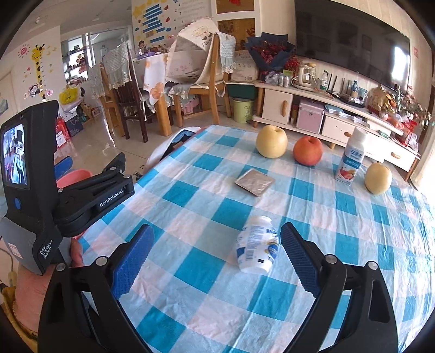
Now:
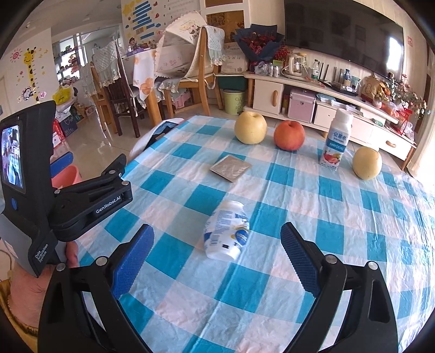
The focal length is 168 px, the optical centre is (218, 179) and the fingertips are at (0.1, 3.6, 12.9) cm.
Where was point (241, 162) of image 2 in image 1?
[264, 176]
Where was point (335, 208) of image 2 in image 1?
[351, 222]
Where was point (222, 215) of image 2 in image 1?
[254, 230]
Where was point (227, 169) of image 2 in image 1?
[252, 183]
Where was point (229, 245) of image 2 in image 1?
[264, 260]
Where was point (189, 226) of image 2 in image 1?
[219, 240]
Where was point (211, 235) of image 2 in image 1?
[246, 250]
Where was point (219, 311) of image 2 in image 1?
[252, 321]
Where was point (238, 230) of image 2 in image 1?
[270, 244]
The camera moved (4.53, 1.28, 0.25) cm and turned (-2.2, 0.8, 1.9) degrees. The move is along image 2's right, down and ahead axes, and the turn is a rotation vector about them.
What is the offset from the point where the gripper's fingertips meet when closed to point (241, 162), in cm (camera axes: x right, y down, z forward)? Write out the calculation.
Same point in image 1: (264, 176)
Lens distortion: too large to triangulate
Estimated depth ≈ 34.1 cm
Right of the camera = (x − centre x) × depth / focal length = (241 − 218) × 34.1 / 168 = 4.7 cm
Down from the camera = (y − centre y) × depth / focal length = (162 − 179) × 34.1 / 168 = -3.5 cm
From the fingertips = (right, down, depth) − fingertips = (4.7, -3.5, 34.1) − (0.1, 3.6, 12.9) = (4.6, -7.1, 21.2) cm
Between the fingers? no
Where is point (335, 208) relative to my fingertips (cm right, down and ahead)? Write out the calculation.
Same point in image 1: (351, 222)
Lens distortion: too large to triangulate
Estimated depth ≈ 25.1 cm
Right of the camera ≈ 21.5 cm
Down from the camera ≈ 5.3 cm
From the fingertips = (right, down, depth) − fingertips = (21.5, 5.3, 25.1) − (0.1, 3.6, 12.9) = (21.4, 1.7, 12.2) cm
Between the fingers? no
